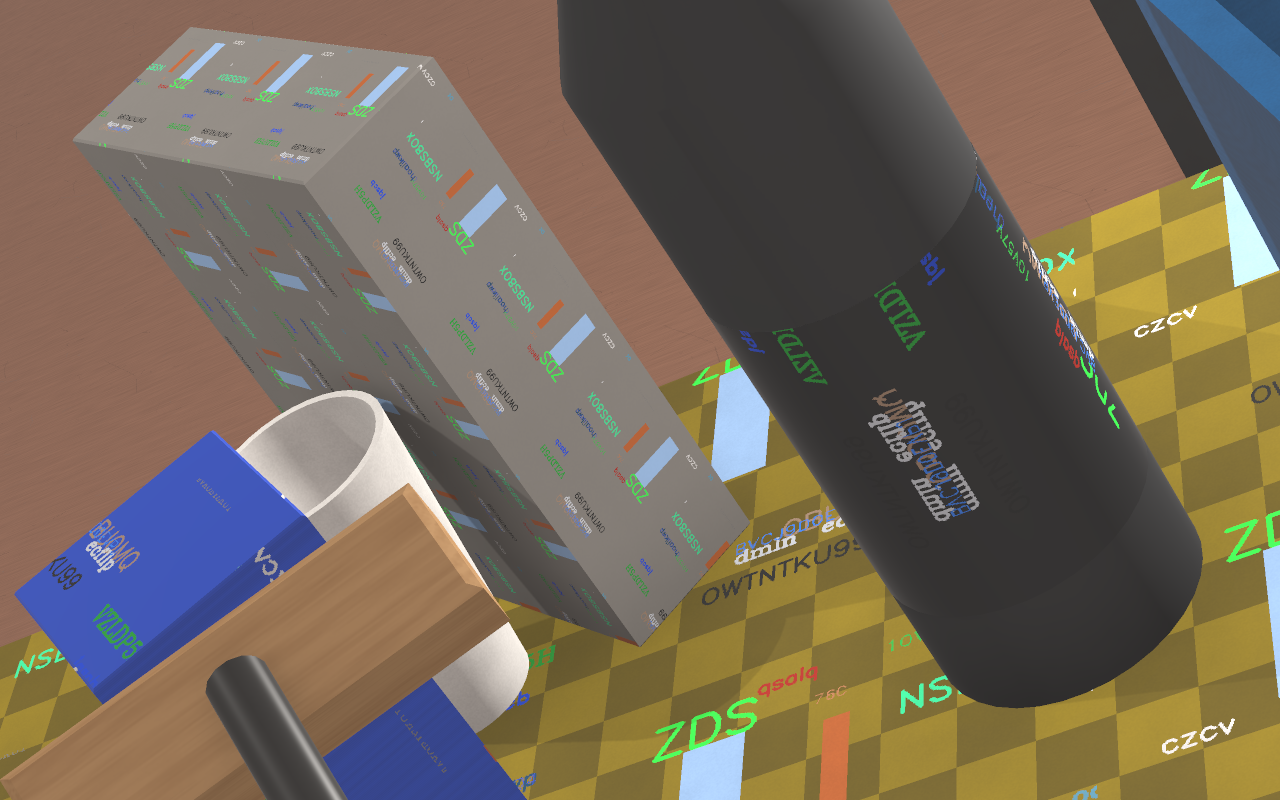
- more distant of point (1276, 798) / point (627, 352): Point (627, 352)
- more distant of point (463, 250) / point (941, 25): Point (941, 25)
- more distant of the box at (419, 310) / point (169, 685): The box at (419, 310)
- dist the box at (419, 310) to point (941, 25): 2093 mm
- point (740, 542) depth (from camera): 1113 mm
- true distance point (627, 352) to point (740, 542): 83 mm
